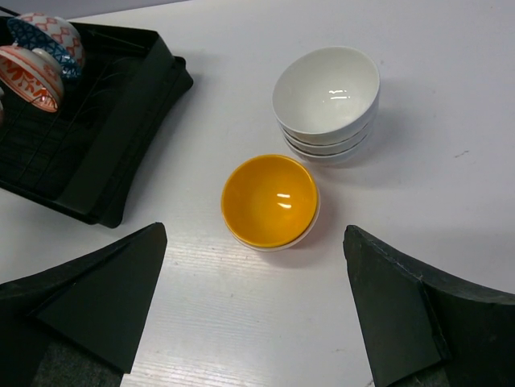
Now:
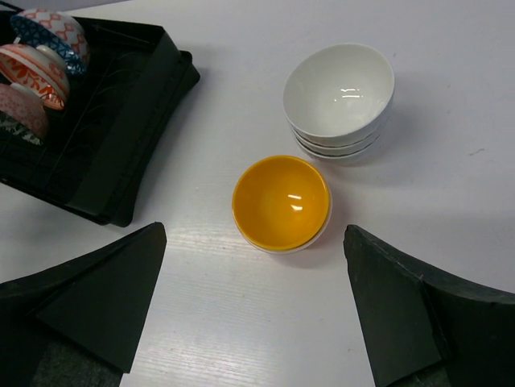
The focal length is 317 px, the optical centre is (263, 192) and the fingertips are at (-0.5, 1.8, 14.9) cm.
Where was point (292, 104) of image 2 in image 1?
[281, 104]
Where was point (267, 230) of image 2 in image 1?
[256, 228]
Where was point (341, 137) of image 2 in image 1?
[328, 134]
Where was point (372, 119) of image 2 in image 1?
[358, 117]
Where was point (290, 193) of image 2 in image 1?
[279, 191]
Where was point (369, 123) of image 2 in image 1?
[356, 120]
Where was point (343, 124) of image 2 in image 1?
[331, 123]
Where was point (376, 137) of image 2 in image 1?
[363, 137]
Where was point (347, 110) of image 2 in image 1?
[335, 111]
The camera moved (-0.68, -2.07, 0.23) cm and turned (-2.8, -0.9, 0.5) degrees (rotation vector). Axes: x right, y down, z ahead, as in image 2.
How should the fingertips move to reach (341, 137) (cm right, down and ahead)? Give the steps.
Match in image 1: (328, 134)
Lens distortion: small
Without the rotation = (328, 134) rotated by (2.8, 0.9, -0.5) degrees = (333, 117)
Disparity in y = 117 - 137 = -20 px
Pixels from centre = 117 - 192 = -75 px
Depth = (focal length · move down - pixels from centre · move ahead) / disparity = (317 · (-2.07) - (-75) · 0.23) / (-20) = (-656.19 - (-17.25)) / (-20) = -638.94 / (-20) = 31.9 cm
Right of the camera = (x - centre x) · depth / focal length = (341 - 263) · 31.9 / 317 = 7.8 cm
Down from the camera = (y - centre y) · depth / focal length = (137 - 192) · 31.9 / 317 = -5.5 cm
Offset = (right, down, depth) - fingertips = (7.8, -5.5, 31.9) - (-0.5, 1.8, 14.9) = (8.3, -7.3, 17.0) cm
Between the fingers? no
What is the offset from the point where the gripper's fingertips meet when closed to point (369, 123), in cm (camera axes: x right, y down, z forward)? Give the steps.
Match in image 1: (356, 120)
Lens distortion: small
Without the rotation = (356, 120) rotated by (2.8, 0.9, -0.5) degrees = (362, 102)
Disparity in y = 102 - 123 = -21 px
Pixels from centre = 102 - 192 = -90 px
Depth = (focal length · move down - pixels from centre · move ahead) / disparity = (317 · (-2.07) - (-90) · 0.23) / (-21) = (-656.19 - (-20.7)) / (-21) = -635.49 / (-21) = 30.3 cm
Right of the camera = (x - centre x) · depth / focal length = (369 - 263) · 30.3 / 317 = 10.1 cm
Down from the camera = (y - centre y) · depth / focal length = (123 - 192) · 30.3 / 317 = -6.6 cm
Offset = (right, down, depth) - fingertips = (10.1, -6.6, 30.3) - (-0.5, 1.8, 14.9) = (10.6, -8.4, 15.4) cm
Between the fingers? no
